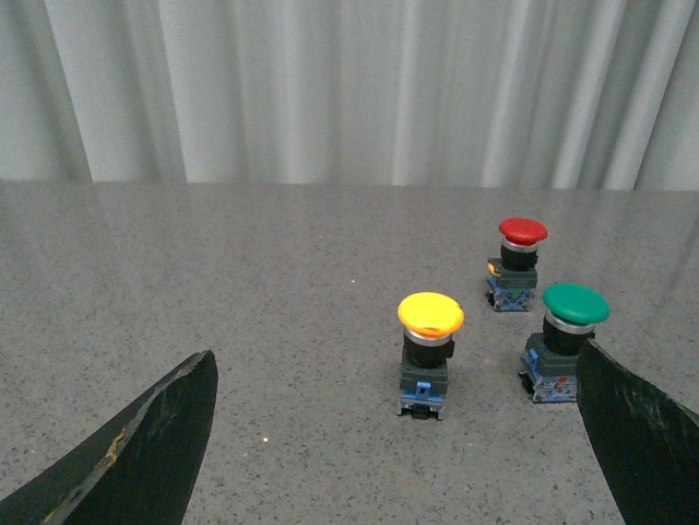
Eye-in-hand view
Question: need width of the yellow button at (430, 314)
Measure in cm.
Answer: roughly 4.0cm

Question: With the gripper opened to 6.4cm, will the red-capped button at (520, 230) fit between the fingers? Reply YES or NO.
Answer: YES

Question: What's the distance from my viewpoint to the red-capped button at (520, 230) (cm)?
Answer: About 35.6cm.

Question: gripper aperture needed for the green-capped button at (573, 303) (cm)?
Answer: Probably around 3.7cm.

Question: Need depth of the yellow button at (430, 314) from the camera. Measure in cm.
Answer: The yellow button at (430, 314) sits about 26.0cm away.

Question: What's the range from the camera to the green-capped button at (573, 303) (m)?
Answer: 0.270m.

